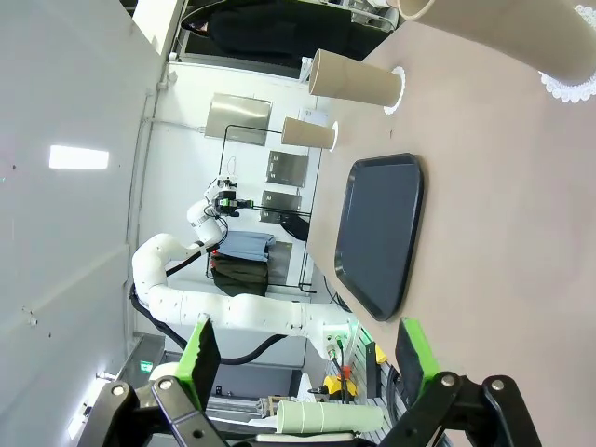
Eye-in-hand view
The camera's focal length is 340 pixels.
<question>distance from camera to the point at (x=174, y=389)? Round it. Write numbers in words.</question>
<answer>nine centimetres</answer>
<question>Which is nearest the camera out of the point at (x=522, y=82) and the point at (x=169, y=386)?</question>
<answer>the point at (x=169, y=386)</answer>
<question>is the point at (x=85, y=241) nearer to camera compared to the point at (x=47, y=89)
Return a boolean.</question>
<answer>false</answer>
